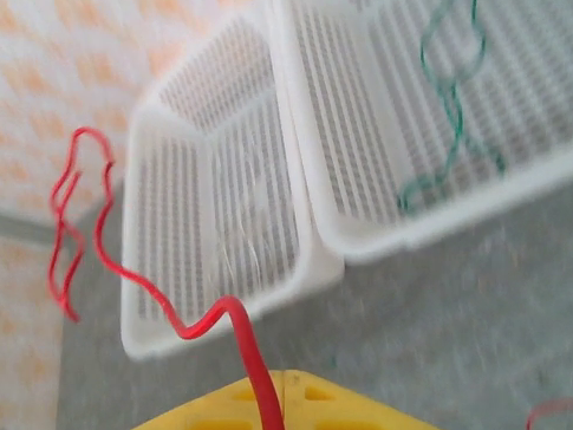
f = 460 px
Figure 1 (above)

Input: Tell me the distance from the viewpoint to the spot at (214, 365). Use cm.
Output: About 52.9 cm.
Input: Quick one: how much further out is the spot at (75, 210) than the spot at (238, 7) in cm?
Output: About 37.7 cm.
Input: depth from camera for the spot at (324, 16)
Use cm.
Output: About 48.0 cm.
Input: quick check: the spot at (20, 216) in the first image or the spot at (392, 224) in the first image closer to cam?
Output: The spot at (392, 224) in the first image.
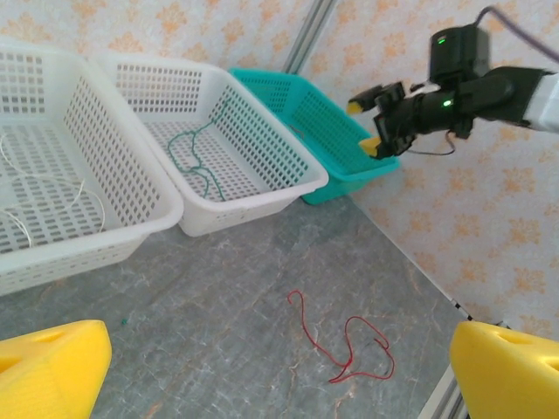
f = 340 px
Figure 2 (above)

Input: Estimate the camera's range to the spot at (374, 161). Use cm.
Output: About 77.2 cm.
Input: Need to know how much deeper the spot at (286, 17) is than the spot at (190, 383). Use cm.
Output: About 41.2 cm.
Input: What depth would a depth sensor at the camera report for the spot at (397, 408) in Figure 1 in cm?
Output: About 37.0 cm.
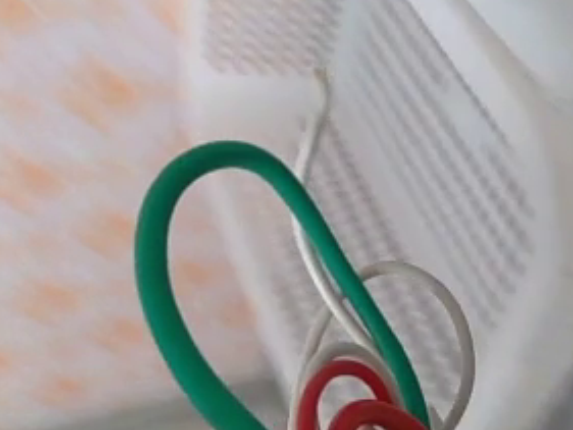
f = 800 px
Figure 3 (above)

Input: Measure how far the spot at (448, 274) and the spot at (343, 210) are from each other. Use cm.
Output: About 8.1 cm.
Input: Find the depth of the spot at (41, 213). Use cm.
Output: About 64.6 cm.
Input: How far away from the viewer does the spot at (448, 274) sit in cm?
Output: About 45.0 cm.
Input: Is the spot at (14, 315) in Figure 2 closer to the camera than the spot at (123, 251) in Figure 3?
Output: Yes.
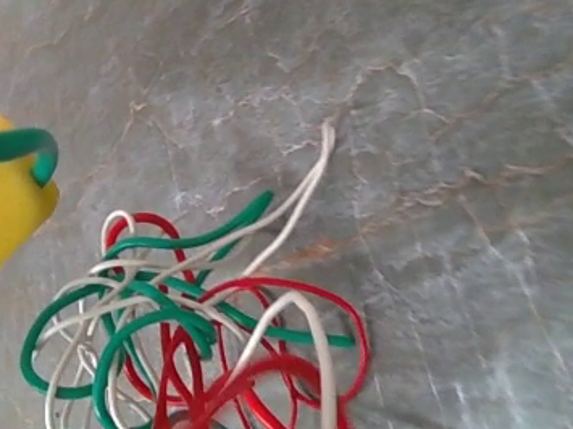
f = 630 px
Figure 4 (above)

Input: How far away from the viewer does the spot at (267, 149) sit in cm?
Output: About 20.3 cm.
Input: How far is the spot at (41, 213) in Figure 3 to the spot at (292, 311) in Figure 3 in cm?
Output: About 27.7 cm.
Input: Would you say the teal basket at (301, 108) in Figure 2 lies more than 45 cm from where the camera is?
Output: Yes.
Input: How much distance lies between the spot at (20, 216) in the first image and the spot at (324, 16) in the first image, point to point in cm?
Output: About 71.4 cm.
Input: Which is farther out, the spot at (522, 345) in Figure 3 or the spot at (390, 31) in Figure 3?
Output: The spot at (390, 31) in Figure 3.
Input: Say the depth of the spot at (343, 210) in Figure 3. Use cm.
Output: About 49.5 cm.
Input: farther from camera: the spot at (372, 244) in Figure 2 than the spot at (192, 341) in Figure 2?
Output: Yes.
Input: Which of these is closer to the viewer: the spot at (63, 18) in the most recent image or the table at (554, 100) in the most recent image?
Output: The table at (554, 100) in the most recent image.
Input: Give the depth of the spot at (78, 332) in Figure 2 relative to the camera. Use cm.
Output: About 8.2 cm.
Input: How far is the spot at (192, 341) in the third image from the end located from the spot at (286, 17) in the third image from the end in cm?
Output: About 69.9 cm.
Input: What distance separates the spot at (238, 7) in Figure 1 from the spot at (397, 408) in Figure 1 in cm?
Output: About 43.8 cm.
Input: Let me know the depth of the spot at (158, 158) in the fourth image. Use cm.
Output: About 25.8 cm.
